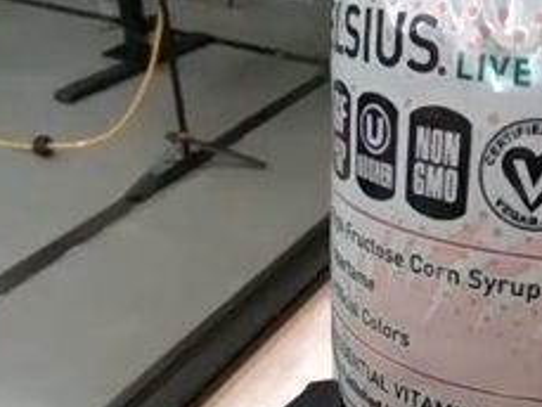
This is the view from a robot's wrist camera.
Query: Of the two, point column 510, row 384 and point column 81, row 185, which one is farther back?
Result: Ranking point column 510, row 384 and point column 81, row 185 by depth, the farther comes out as point column 81, row 185.
Query: Of the two, point column 152, row 74 and point column 110, row 171, which one is farther back?
Result: Ranking point column 152, row 74 and point column 110, row 171 by depth, the farther comes out as point column 152, row 74.
Query: Of the two, point column 79, row 74 and point column 247, row 207, which one is farther back?
Result: Ranking point column 79, row 74 and point column 247, row 207 by depth, the farther comes out as point column 79, row 74.
Query: What is the depth value of point column 147, row 202?
Result: The camera sees point column 147, row 202 at a depth of 225cm.
Query: distance point column 152, row 74 and point column 81, row 185
Result: A straight line from point column 152, row 74 to point column 81, row 185 would be 77cm long.
Query: How far is point column 147, row 202 away from point column 110, row 171?
Result: The real-world distance between point column 147, row 202 and point column 110, row 171 is approximately 23cm.
